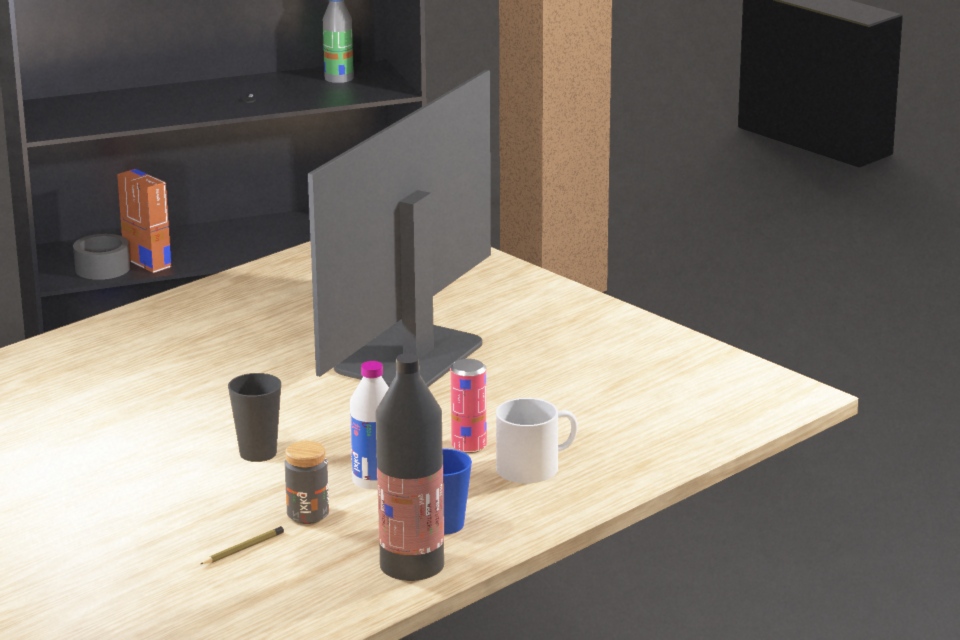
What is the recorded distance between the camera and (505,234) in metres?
5.54

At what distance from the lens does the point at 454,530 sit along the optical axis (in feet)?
10.95

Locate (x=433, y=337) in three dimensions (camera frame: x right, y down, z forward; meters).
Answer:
(-0.075, 0.028, 3.854)

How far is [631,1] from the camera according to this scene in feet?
25.45

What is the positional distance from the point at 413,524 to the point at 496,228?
2.88m

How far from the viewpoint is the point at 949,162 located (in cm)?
641.9

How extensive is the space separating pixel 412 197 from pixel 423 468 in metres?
0.69

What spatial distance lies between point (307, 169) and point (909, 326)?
1613 millimetres

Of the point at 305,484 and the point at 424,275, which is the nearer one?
the point at 305,484

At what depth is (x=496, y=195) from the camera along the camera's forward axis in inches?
245.06

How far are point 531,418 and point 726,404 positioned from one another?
35.0 centimetres

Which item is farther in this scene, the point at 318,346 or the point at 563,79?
the point at 563,79

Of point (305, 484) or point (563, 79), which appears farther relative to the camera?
point (563, 79)

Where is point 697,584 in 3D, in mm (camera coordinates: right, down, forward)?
(403, 490, 4447)

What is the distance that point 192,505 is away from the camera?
341.8 cm

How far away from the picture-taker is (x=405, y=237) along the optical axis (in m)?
3.74

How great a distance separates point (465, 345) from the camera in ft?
12.71

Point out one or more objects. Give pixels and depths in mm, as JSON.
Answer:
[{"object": "can", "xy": [468, 405], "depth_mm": 3520}, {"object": "bottle", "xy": [410, 476], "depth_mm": 3159}]
